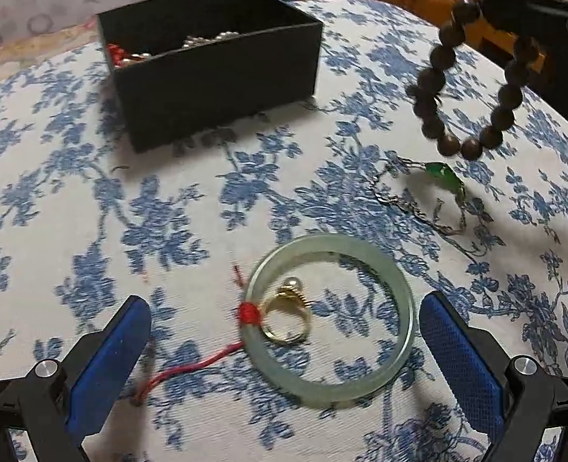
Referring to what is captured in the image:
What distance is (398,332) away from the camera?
0.130m

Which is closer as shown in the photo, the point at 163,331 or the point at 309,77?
the point at 163,331

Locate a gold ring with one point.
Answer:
(287,317)

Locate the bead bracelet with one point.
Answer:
[466,88]

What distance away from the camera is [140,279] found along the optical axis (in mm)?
136

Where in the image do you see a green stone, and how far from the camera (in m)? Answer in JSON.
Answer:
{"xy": [445, 178], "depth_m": 0.183}

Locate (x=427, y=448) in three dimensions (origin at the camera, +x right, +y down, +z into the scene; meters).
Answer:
(0.054, 0.085, 0.101)

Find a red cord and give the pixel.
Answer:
(200, 369)

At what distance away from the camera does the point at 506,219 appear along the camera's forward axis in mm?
168

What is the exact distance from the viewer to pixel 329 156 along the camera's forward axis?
187mm

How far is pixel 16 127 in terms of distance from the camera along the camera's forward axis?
0.193 metres

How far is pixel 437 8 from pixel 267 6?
1318 mm

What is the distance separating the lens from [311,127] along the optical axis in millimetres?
202

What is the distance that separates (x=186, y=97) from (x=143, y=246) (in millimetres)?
84

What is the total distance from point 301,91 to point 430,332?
17.1 cm

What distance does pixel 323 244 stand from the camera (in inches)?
5.96

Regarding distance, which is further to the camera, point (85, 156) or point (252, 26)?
point (252, 26)

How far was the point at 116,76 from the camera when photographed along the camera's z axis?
0.134m

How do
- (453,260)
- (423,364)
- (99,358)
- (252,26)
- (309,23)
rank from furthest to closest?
(252,26), (309,23), (453,260), (423,364), (99,358)

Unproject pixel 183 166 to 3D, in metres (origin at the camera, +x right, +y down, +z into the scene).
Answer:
(-0.055, -0.034, 0.176)

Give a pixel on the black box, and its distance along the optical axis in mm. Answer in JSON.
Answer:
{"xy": [211, 88], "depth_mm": 172}

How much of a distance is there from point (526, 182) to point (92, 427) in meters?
0.266

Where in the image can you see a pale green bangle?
[330,322]
